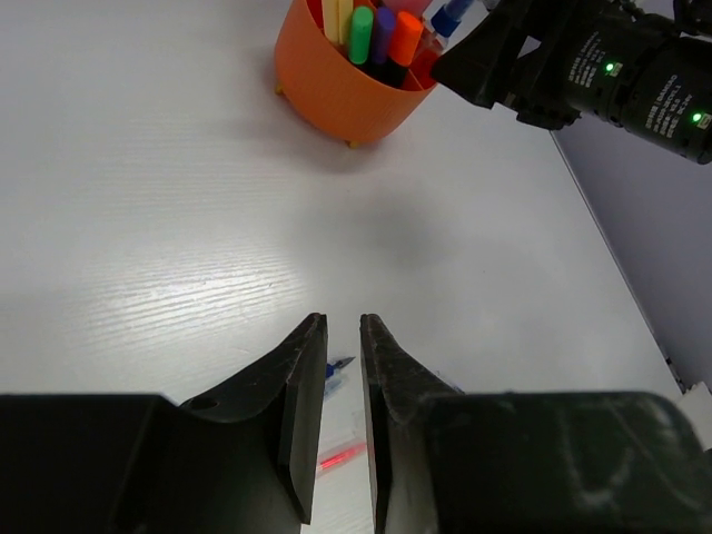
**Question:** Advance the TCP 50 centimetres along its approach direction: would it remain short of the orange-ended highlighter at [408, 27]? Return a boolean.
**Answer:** false

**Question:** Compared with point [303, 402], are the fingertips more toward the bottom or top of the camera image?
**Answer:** top

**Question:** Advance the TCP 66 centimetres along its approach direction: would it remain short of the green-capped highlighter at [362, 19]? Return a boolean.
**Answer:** false

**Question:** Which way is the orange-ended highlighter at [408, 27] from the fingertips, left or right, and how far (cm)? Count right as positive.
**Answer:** 4.6

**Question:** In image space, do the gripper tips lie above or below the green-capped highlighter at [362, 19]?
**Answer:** below

